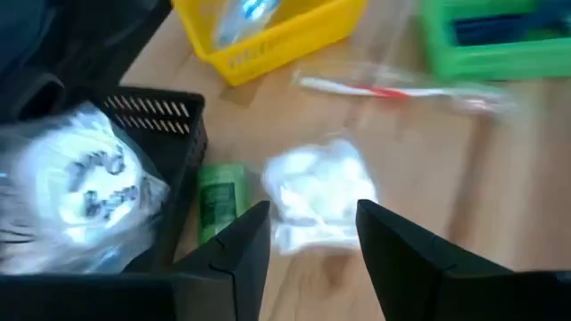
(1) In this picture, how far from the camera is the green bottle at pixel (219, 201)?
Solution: 20.2 cm
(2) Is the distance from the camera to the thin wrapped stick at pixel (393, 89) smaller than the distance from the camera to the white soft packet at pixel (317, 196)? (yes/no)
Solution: no
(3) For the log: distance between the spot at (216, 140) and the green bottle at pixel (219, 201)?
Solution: 6.3 cm
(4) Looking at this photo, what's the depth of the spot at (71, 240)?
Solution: 15.1 cm
